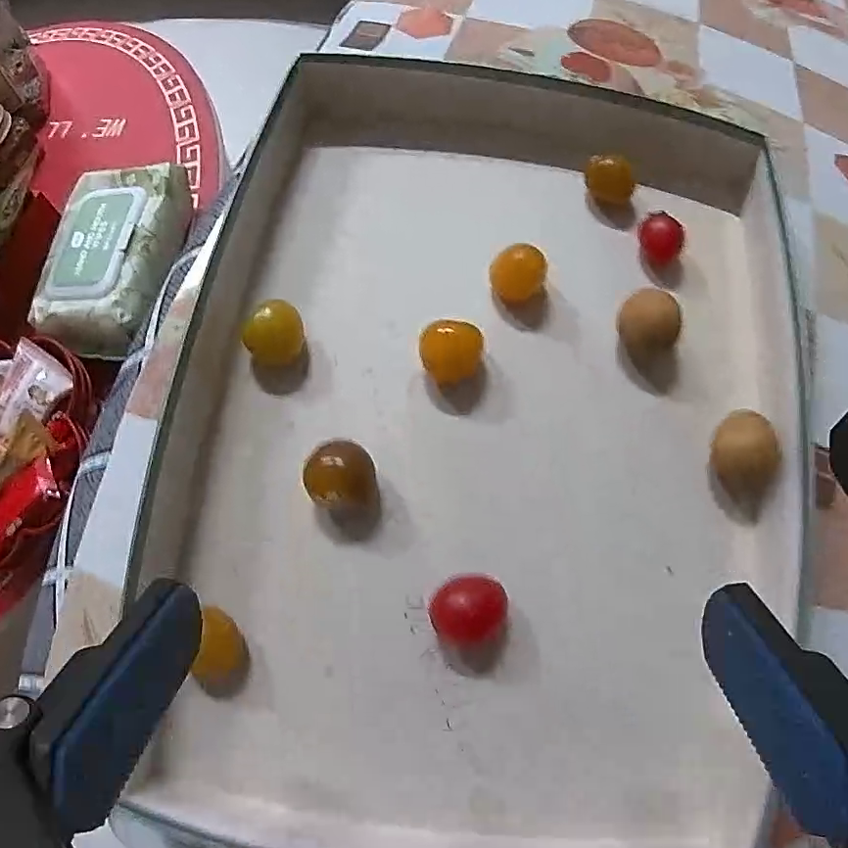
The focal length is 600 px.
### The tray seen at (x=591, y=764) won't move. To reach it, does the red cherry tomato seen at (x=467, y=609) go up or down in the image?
down

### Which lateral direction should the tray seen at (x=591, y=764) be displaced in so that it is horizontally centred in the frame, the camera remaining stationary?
left

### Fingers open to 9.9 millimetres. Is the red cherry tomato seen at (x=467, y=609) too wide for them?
yes

